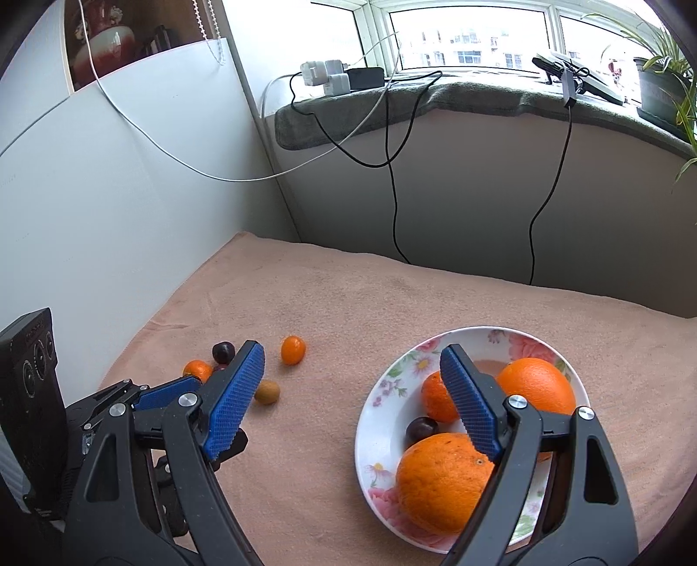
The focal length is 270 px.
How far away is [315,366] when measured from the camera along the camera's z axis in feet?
0.82

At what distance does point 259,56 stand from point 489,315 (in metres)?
0.60

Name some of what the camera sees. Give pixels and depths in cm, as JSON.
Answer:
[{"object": "plate", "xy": [384, 388], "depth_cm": 18.9}]

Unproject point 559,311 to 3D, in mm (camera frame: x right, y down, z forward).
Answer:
(220, 38, 216)

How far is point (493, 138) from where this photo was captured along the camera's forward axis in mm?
282

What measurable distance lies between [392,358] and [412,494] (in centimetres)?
13.7

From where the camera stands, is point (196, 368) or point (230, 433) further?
point (196, 368)

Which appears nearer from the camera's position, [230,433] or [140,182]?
[230,433]

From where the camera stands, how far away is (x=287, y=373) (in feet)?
0.82

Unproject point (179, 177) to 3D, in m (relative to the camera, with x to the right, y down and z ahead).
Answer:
(-0.277, -0.158, 0.350)

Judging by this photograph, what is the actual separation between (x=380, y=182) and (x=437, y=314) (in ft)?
0.81

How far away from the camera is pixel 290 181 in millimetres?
526

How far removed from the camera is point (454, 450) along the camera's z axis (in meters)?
0.12

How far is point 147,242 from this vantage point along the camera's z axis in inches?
12.83

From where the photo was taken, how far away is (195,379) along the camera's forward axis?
0.17 m

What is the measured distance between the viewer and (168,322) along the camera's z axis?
345 mm

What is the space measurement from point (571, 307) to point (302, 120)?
479 millimetres

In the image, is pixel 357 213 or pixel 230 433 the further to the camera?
pixel 357 213
